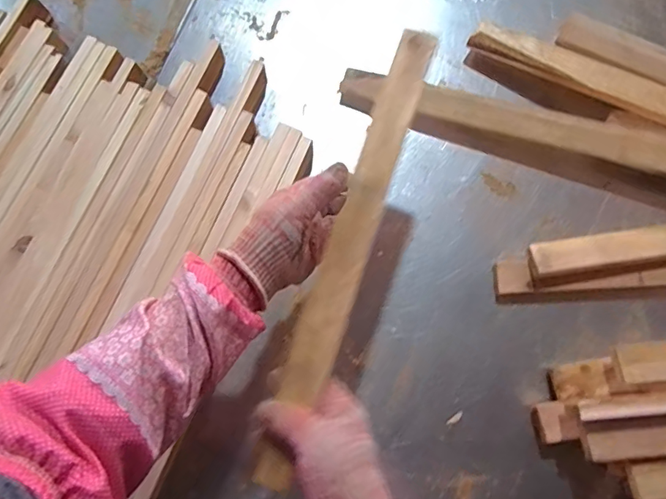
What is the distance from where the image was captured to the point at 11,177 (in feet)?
1.953

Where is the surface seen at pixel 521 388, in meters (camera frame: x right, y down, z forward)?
(0.226, 0.166, 0.569)

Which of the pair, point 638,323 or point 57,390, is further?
point 638,323

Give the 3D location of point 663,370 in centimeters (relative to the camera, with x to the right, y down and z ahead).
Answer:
(35.6, 13.0, 51.3)

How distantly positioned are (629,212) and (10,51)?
871 millimetres

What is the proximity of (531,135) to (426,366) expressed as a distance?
12.78 inches

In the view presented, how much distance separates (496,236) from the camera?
60.4cm

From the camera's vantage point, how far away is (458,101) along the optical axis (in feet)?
1.969

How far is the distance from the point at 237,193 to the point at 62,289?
0.768ft

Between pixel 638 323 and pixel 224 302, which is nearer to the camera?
pixel 224 302

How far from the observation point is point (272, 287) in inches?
16.69

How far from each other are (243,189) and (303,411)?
0.295m

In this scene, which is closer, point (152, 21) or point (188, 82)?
point (188, 82)

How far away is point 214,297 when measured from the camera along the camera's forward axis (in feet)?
1.252

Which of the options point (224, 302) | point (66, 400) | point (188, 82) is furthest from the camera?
point (188, 82)

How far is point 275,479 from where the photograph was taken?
40.7 centimetres

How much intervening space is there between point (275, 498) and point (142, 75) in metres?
0.582

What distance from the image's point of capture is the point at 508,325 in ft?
1.903

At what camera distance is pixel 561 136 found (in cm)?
60.3

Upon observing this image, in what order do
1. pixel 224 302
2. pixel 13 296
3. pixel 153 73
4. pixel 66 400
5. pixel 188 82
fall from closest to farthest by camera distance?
pixel 66 400 < pixel 224 302 < pixel 13 296 < pixel 188 82 < pixel 153 73

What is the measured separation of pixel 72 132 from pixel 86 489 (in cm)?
47.2

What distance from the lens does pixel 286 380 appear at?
1.381 ft

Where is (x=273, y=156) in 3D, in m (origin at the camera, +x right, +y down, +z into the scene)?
(-0.075, -0.119, 0.593)
